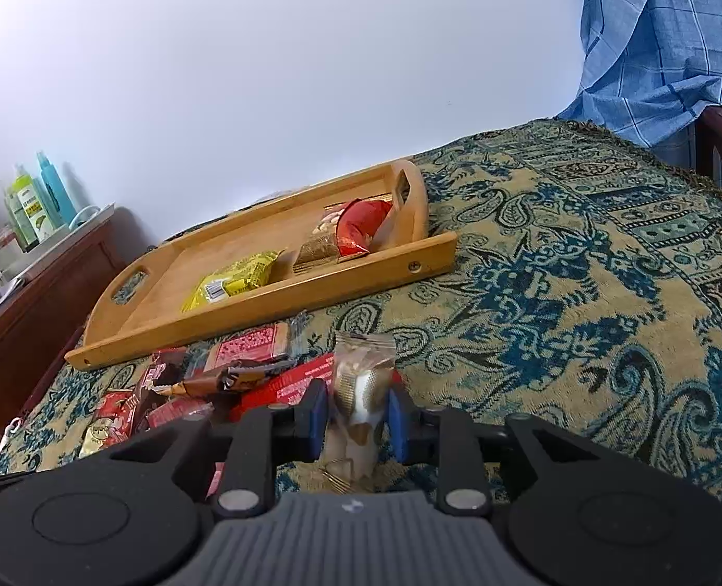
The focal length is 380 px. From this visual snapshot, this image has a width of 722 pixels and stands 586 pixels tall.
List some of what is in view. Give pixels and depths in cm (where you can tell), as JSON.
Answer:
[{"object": "clear gold-patterned packet", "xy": [361, 385]}, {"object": "tray", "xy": [275, 296], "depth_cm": 26.7}]

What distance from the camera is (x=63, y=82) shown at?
0.553m

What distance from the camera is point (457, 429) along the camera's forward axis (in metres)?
0.085

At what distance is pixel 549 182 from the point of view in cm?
33.4

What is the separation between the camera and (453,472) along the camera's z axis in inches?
2.60

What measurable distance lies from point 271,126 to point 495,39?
1.418 ft

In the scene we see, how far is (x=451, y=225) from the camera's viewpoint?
0.315m

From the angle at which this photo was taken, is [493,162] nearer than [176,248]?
Yes

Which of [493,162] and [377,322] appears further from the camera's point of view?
[493,162]

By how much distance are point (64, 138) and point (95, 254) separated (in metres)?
0.309

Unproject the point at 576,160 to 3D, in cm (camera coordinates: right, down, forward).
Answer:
(24.7, -15.1, 37.9)

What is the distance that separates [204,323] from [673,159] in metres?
0.708

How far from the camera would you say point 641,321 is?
0.169 m

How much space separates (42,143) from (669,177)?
1.120m

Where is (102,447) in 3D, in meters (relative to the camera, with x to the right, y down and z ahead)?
(-0.180, 0.108, 0.212)

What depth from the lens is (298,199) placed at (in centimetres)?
48.3

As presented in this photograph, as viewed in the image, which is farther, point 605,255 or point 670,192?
point 670,192

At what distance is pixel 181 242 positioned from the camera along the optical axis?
0.514 m
